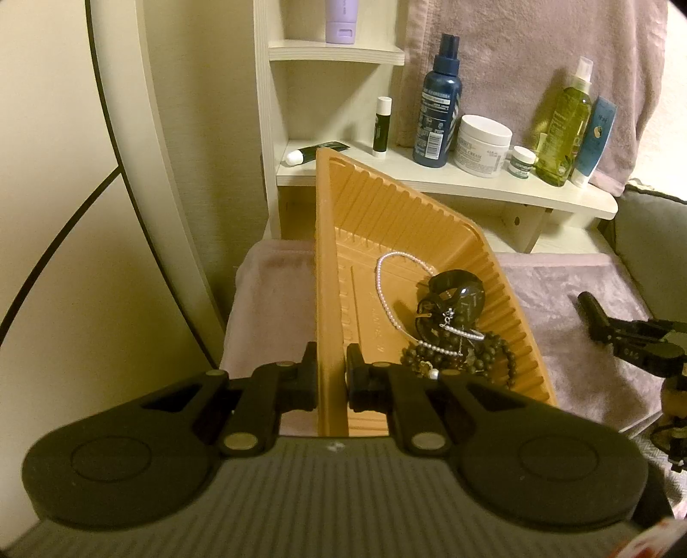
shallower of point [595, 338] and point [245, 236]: point [595, 338]
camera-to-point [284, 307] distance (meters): 0.318
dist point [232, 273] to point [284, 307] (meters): 0.281
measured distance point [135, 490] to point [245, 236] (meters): 0.488
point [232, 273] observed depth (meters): 0.559
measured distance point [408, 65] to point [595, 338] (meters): 0.389
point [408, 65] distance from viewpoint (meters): 0.293
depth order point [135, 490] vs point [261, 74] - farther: point [261, 74]
